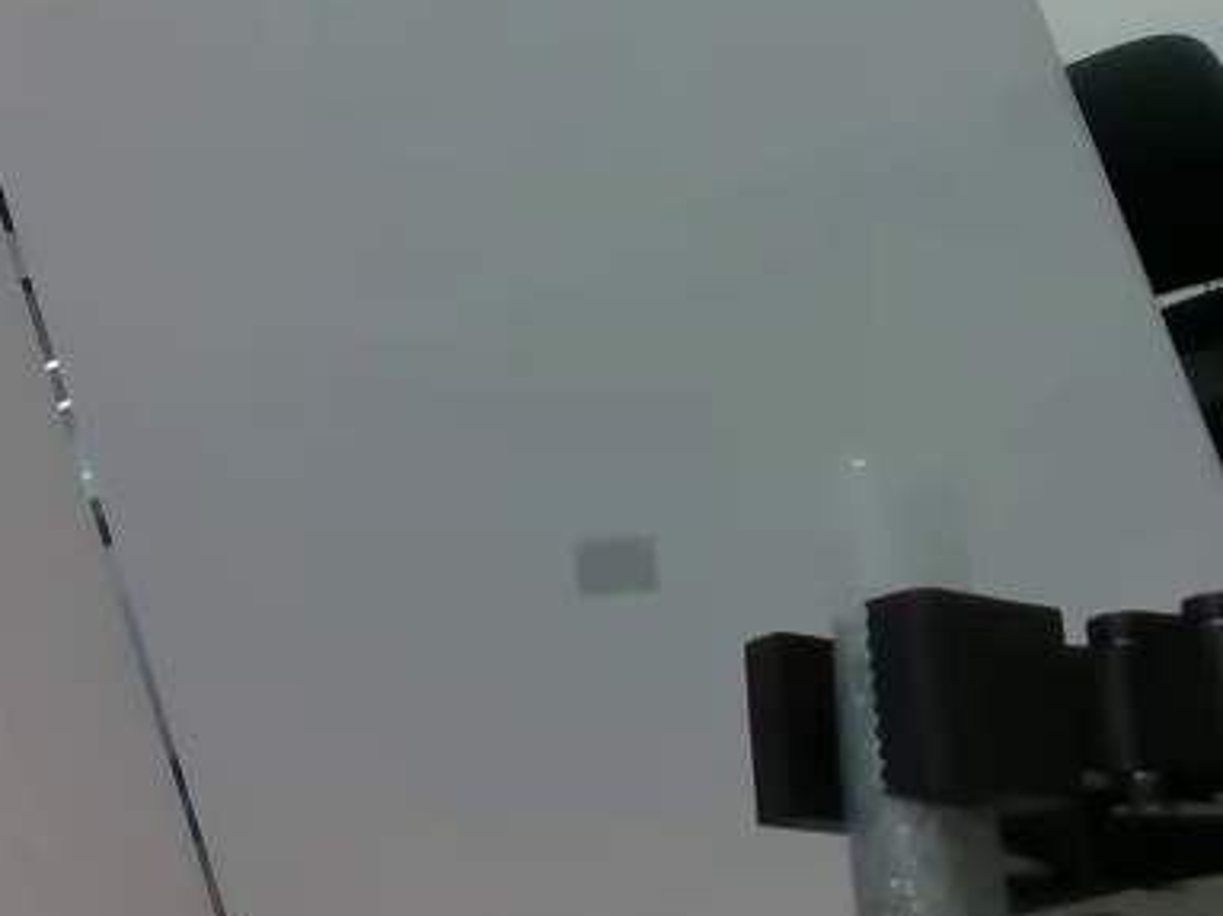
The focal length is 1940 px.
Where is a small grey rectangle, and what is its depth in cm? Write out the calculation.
Position in the image: (617, 563)
Edge pixels: (576, 566), (656, 566)
Size in pixels = 656 − 576 = 80 px
Physical size ≈ 2.9 cm
Distance = focal length × physical size ÷ size in pixels = 1940 × 2.9 ÷ 80 = 70.3 cm
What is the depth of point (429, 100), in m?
0.715
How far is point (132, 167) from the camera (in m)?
0.757
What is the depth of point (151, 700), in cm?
75.4
